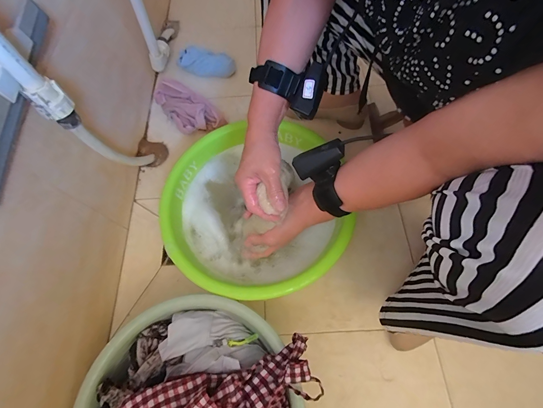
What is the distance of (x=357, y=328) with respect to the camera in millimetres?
507

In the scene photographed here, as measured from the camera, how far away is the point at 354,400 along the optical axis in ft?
1.517

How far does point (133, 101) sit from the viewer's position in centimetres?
66.3

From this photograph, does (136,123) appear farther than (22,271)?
Yes

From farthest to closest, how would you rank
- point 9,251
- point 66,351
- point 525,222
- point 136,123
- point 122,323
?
point 136,123
point 122,323
point 66,351
point 9,251
point 525,222

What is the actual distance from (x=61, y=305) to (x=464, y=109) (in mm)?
555

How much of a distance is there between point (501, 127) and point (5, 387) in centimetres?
56.2

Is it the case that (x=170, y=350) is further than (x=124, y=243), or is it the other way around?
(x=124, y=243)

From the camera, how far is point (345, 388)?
1.529 ft

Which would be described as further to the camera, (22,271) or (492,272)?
(22,271)

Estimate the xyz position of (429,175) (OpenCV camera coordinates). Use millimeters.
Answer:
(154, -28, 264)

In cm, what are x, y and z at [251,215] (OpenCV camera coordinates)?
(-3.3, 1.9, 45.6)

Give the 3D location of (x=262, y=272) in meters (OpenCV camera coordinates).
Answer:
(-0.017, 0.124, 0.492)

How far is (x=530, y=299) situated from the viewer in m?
0.147

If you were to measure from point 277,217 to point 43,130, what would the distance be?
38.1 centimetres

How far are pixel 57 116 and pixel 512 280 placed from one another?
1.713 feet

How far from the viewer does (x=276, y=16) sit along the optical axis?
13.52 inches

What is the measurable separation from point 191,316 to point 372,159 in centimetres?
34.3

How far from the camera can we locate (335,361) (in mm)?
494

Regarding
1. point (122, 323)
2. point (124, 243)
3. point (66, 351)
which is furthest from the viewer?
point (124, 243)

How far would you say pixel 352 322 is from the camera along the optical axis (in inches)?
20.12

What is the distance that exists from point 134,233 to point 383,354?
0.558m

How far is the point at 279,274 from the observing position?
1.601 ft
